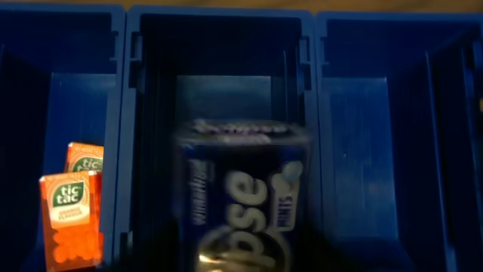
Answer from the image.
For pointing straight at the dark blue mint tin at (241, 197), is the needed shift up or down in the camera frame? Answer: up
